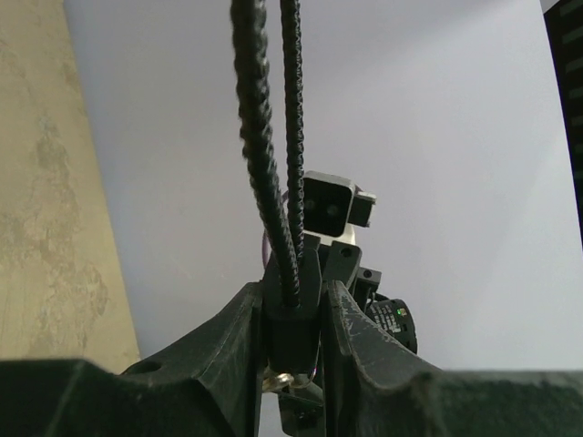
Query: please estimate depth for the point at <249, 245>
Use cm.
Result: 76.3
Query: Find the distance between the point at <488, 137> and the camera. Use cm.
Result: 76.3
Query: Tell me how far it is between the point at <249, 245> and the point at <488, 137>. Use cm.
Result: 52.4
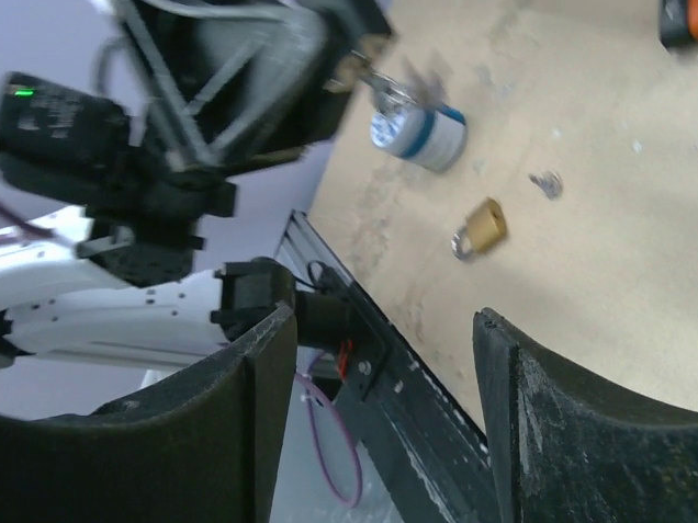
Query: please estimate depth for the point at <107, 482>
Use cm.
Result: 5.5
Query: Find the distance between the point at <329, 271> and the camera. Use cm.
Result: 62.2
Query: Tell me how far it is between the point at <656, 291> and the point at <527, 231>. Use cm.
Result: 11.3
